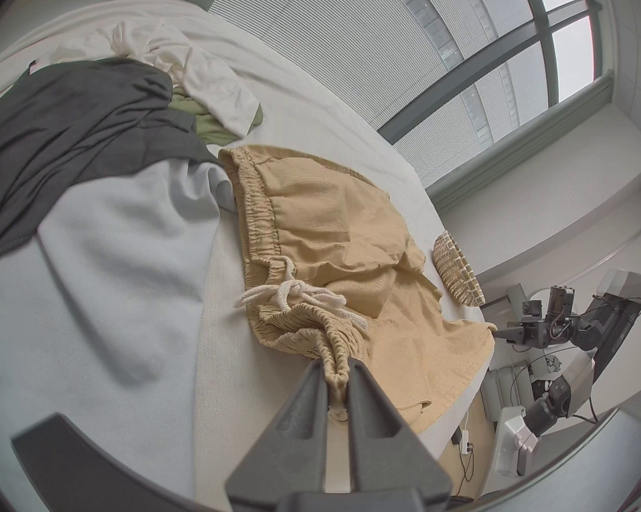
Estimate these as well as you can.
Operator: i need the depth for pixel (466, 120)
Tell me briefly.
Robot: The camera is 1126 millimetres from pixel (466, 120).
Operator: Compare the depth of pixel (348, 281) and pixel (159, 261). Which is farther? Tell me briefly.
Robot: Pixel (348, 281), by depth.
Operator: From the camera's point of view, is pixel (191, 201) more than 71 millimetres away?
Robot: yes
Operator: Let me check the distance from pixel (286, 118) to pixel (191, 201). Tell me briefly.
Robot: About 321 millimetres apart.
Operator: Of pixel (472, 223) and pixel (235, 422), which is a longer way from the camera? Tell me briefly.
Robot: My answer is pixel (472, 223).
